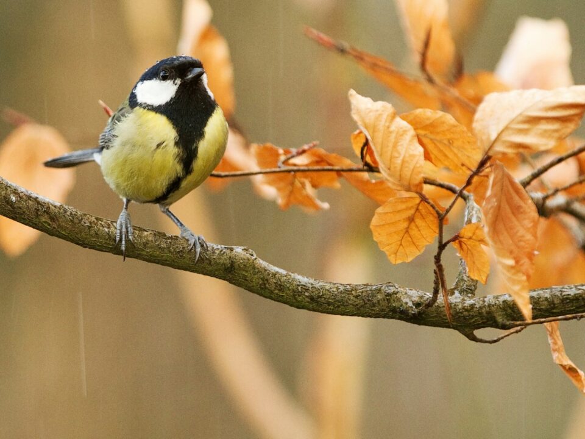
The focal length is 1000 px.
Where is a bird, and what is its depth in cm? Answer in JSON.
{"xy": [159, 143], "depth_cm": 44.2}
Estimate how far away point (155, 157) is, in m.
0.44
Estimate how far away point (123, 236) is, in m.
0.36
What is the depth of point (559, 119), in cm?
29.3
